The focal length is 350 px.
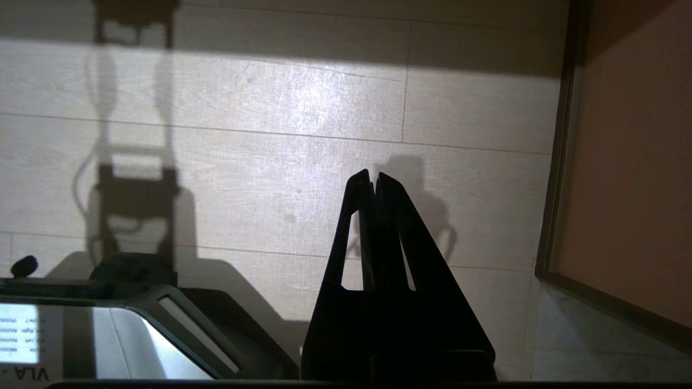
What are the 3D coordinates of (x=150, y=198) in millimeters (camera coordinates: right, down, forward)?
(-329, 2, 580)

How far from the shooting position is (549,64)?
56.6cm

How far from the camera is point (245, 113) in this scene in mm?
572

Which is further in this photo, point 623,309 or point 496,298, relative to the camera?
point 496,298

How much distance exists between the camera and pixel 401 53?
566 mm

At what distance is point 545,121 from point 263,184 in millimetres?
475

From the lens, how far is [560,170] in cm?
54.7

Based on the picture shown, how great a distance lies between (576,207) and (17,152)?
0.895m

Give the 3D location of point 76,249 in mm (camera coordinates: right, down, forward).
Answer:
(-457, 89, 585)

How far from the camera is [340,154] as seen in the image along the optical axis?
22.68 inches

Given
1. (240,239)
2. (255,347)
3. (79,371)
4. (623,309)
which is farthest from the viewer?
(240,239)

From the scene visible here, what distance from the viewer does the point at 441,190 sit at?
57.8 centimetres

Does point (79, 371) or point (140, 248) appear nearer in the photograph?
point (79, 371)

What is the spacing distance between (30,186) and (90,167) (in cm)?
10.5

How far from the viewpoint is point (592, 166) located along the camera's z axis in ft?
1.620

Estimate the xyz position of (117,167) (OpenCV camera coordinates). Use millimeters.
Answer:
(-384, -49, 577)

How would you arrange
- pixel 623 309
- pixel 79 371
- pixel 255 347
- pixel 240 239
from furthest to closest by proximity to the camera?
pixel 240 239 → pixel 255 347 → pixel 623 309 → pixel 79 371

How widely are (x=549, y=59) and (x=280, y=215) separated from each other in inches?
20.00

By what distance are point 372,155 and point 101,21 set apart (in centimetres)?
49.0

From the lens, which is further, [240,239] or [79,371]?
[240,239]

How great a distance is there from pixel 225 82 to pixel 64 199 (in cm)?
33.2

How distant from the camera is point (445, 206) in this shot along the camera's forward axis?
579 millimetres

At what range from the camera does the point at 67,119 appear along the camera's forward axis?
572 millimetres
